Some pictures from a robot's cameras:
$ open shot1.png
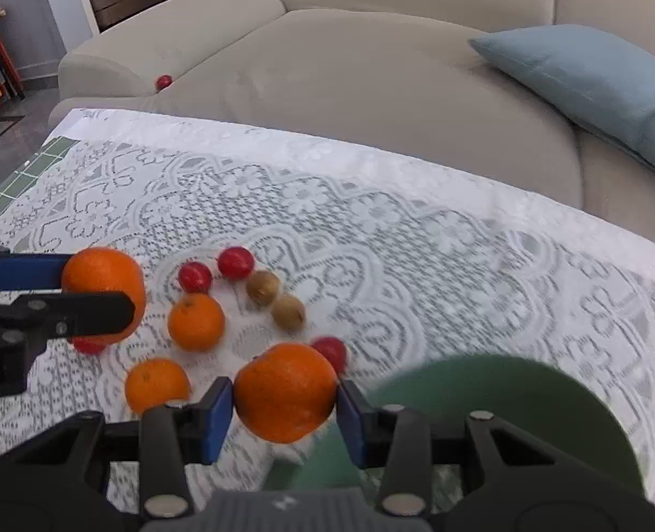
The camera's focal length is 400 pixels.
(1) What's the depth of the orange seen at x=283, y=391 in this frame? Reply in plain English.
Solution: The camera sees the orange seen at x=283, y=391 at a depth of 133 millimetres.
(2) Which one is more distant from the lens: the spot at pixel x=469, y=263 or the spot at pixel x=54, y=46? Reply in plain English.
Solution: Looking at the spot at pixel x=469, y=263 and the spot at pixel x=54, y=46, the one further back is the spot at pixel x=54, y=46.
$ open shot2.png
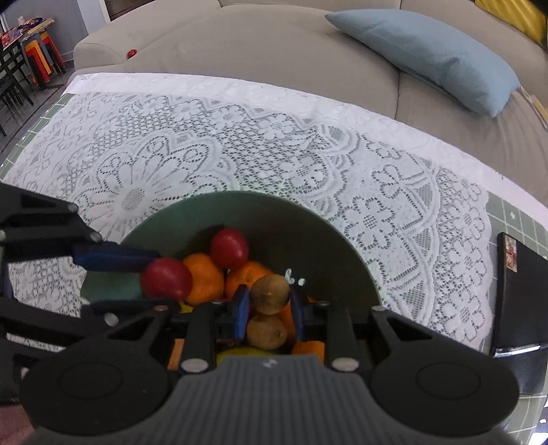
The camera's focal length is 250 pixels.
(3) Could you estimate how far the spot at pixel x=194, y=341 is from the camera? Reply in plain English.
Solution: The spot at pixel x=194, y=341 appears at a camera distance of 70 millimetres.
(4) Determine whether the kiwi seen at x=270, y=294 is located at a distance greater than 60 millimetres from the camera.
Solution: Yes
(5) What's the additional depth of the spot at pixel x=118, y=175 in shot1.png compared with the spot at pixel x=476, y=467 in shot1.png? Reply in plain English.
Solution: From the viewpoint, the spot at pixel x=118, y=175 in shot1.png is farther than the spot at pixel x=476, y=467 in shot1.png by approximately 402 millimetres.
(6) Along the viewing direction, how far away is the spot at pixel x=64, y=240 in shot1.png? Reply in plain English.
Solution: The image puts the spot at pixel x=64, y=240 in shot1.png at a depth of 396 millimetres.
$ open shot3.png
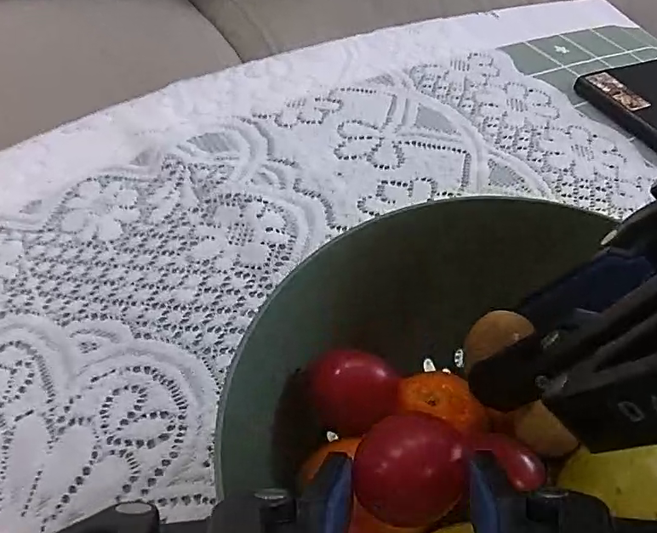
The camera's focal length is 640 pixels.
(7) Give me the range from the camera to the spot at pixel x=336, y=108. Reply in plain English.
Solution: In camera coordinates, the spot at pixel x=336, y=108 has a depth of 428 millimetres.
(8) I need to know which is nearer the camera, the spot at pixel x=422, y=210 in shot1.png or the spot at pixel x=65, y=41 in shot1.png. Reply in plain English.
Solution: Of the spot at pixel x=422, y=210 in shot1.png and the spot at pixel x=65, y=41 in shot1.png, the lower depth value goes to the spot at pixel x=422, y=210 in shot1.png.
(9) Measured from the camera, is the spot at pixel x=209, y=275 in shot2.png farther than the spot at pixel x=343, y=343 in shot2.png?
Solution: Yes
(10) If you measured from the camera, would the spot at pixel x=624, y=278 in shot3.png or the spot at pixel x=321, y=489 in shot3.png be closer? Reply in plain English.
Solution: In the depth comparison of the spot at pixel x=624, y=278 in shot3.png and the spot at pixel x=321, y=489 in shot3.png, the closer one is the spot at pixel x=321, y=489 in shot3.png.
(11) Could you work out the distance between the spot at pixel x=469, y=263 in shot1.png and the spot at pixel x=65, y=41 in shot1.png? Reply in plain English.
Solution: The segment joining the spot at pixel x=469, y=263 in shot1.png and the spot at pixel x=65, y=41 in shot1.png has a length of 2399 millimetres.
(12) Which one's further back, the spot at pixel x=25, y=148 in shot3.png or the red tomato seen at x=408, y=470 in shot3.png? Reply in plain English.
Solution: Of the spot at pixel x=25, y=148 in shot3.png and the red tomato seen at x=408, y=470 in shot3.png, the camera is farther from the spot at pixel x=25, y=148 in shot3.png.
